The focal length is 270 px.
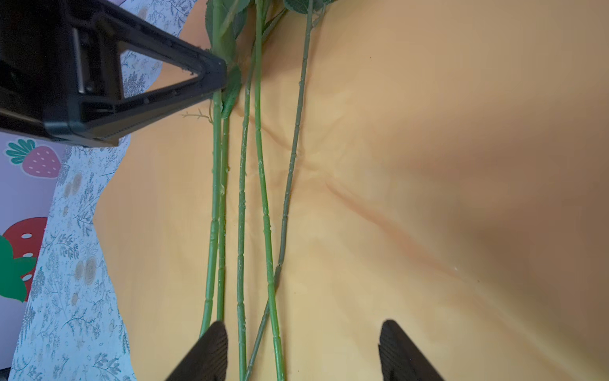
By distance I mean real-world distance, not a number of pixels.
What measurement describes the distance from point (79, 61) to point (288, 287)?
0.579 feet

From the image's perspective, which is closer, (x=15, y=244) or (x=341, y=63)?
(x=341, y=63)

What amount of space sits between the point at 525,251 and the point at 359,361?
112mm

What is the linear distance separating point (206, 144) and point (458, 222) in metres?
0.254

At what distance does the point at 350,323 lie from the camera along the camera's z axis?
17.9cm

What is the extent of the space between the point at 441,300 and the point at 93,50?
0.214 m

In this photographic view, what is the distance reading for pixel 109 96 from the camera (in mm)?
126

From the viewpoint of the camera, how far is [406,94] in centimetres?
18.4

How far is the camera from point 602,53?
0.134 metres

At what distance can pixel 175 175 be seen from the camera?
0.321 meters

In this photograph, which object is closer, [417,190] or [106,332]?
[417,190]

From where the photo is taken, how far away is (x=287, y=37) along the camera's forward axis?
255 millimetres

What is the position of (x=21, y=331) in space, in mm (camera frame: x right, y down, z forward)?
(-537, 250, 509)

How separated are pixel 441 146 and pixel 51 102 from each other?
20.2cm

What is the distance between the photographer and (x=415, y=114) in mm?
178

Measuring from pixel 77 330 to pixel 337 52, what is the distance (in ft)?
1.619

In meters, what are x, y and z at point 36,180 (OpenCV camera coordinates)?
(-0.579, -0.020, 0.572)

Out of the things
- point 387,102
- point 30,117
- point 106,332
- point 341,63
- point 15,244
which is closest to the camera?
point 30,117

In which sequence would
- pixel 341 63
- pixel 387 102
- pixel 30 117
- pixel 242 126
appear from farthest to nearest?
1. pixel 242 126
2. pixel 341 63
3. pixel 387 102
4. pixel 30 117

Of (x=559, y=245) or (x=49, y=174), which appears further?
(x=49, y=174)

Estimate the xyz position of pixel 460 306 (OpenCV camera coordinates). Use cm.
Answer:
(8.7, 6.0, 14.8)

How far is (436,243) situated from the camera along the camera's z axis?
159mm

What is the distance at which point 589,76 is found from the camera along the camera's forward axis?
0.135 meters
